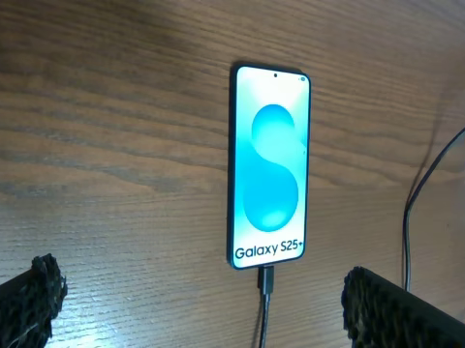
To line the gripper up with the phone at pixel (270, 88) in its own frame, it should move 5.4 centimetres right and 2.4 centimetres up.
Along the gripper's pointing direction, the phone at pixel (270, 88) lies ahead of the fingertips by 18.0 centimetres.
